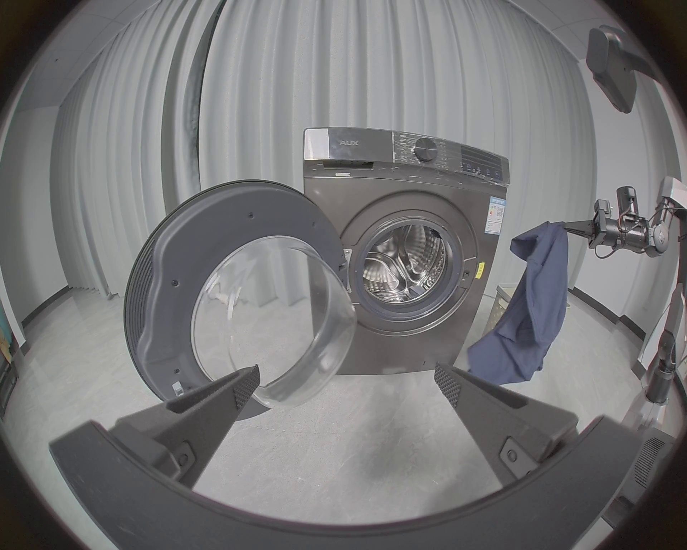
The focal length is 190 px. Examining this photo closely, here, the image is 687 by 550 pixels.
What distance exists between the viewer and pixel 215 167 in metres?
0.805

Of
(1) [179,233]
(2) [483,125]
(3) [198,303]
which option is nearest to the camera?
(1) [179,233]

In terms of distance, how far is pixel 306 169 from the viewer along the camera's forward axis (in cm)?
40.9

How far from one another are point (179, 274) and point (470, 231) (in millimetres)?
647

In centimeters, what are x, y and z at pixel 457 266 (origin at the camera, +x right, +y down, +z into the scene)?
(34.8, -2.2, 51.5)

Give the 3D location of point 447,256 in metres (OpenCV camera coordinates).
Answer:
(0.323, -0.053, 0.528)

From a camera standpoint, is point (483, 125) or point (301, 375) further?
point (483, 125)

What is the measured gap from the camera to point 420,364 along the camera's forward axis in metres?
0.679

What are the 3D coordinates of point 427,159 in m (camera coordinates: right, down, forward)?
(0.197, -0.271, 0.374)

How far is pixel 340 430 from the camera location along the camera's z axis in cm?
49.3

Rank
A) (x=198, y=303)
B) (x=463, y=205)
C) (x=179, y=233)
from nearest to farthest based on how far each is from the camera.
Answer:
(x=179, y=233) → (x=198, y=303) → (x=463, y=205)

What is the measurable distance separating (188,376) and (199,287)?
132 millimetres

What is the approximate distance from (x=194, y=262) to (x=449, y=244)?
571mm

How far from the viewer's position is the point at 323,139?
1.236 feet

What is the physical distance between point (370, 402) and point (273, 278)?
59.6 cm

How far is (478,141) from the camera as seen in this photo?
2.686 ft

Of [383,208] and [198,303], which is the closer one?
[198,303]

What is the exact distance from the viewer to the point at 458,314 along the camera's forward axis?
582mm

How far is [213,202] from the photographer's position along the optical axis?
0.187 m

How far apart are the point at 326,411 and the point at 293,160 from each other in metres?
1.125

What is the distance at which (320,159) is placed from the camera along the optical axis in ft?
1.272

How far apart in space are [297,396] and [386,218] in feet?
1.476
